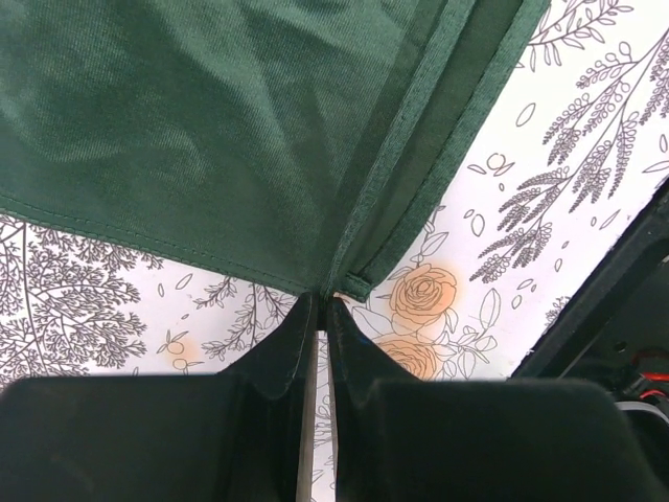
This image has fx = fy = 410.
<question>Please give distance of the point at x=437, y=320 from the point at x=666, y=248. (in centimeters) Answer in JSON.</question>
<answer>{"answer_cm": 9.5}</answer>
<question>Depth to the point at x=300, y=123, please. (in centimeters) Answer in JSON.</question>
<answer>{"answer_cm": 12.5}</answer>
<question>So how far away from us is the point at x=179, y=48 in this picture (centimeters)? Answer in JSON.</question>
<answer>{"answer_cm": 11.2}</answer>
<question>The point at x=666, y=248 — depth (centimeters)? Answer in JSON.</question>
<answer>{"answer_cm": 16.2}</answer>
